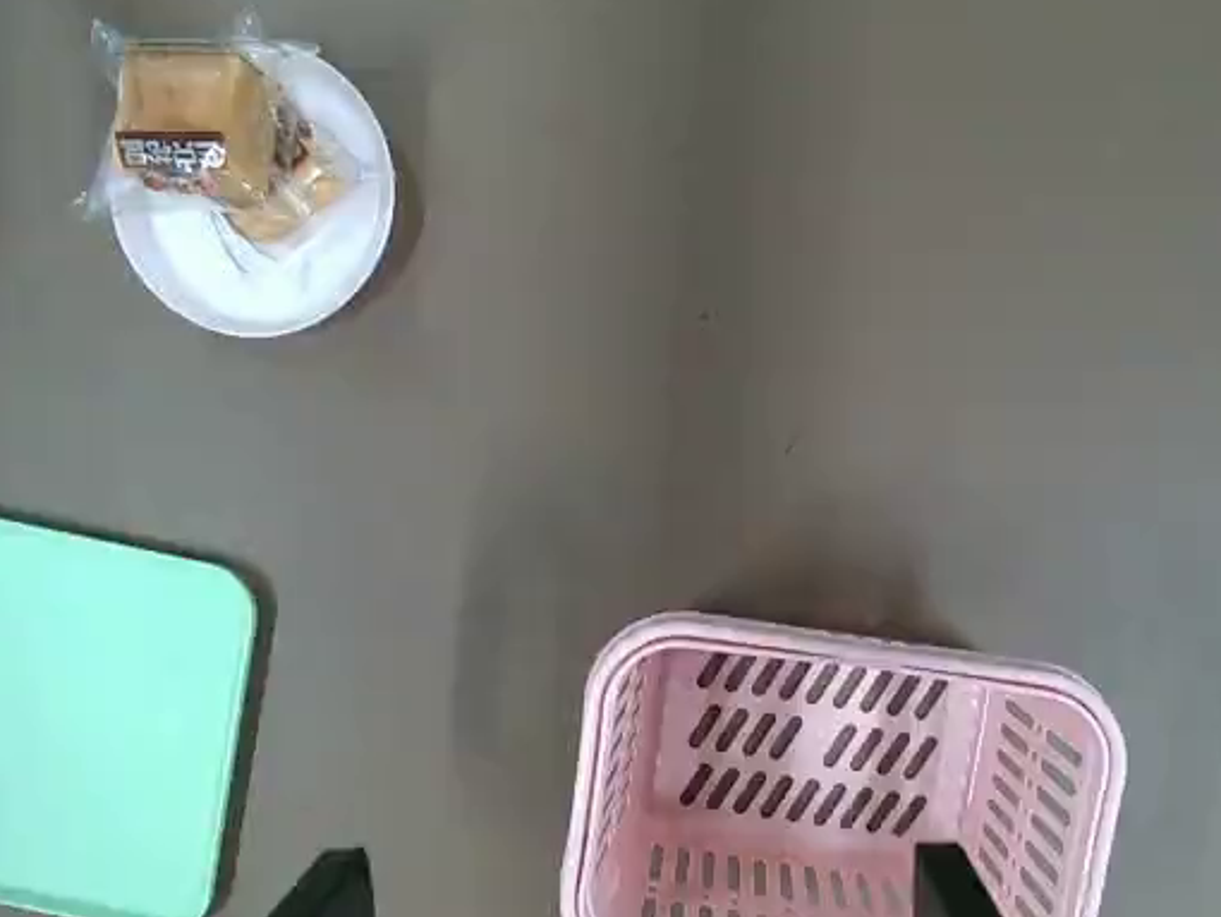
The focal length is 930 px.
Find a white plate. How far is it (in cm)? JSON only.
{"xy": [180, 252], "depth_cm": 60.0}
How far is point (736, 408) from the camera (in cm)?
60.2
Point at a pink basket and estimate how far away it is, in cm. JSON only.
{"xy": [764, 767], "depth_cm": 62.4}
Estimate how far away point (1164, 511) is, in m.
0.599
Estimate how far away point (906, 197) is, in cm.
58.5
